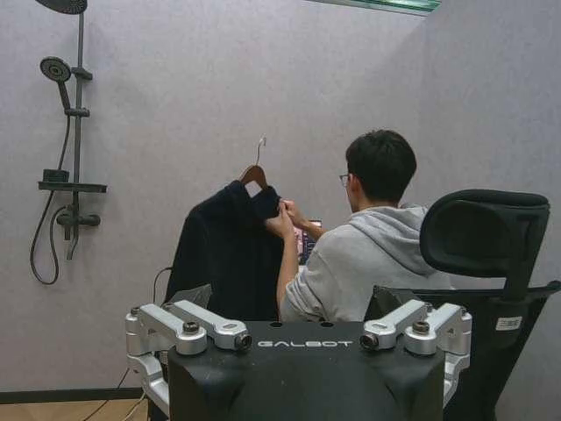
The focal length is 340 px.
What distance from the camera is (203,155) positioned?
1803mm

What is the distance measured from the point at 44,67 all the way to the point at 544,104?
198.7cm

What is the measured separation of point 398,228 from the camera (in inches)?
34.14

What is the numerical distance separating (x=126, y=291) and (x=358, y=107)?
1599 millimetres

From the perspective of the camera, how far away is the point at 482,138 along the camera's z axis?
148.8 centimetres

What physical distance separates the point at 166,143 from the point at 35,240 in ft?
2.63

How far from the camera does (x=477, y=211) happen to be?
0.58 metres

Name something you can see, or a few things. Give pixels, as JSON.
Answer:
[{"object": "hanger", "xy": [253, 174]}]

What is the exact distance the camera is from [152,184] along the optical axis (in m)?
1.77

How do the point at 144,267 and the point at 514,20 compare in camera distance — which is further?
the point at 144,267

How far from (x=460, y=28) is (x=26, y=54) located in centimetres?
210.9

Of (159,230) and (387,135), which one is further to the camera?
(159,230)

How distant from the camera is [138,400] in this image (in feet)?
5.80

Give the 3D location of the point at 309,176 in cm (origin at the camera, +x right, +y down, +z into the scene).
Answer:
(18.2, -20.0, 190.0)

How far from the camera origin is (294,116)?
1869 millimetres

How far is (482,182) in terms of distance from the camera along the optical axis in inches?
57.40

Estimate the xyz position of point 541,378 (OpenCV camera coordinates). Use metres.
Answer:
(0.912, 0.571, 1.180)

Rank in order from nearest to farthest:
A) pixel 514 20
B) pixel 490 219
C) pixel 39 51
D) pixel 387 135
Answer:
1. pixel 490 219
2. pixel 387 135
3. pixel 514 20
4. pixel 39 51
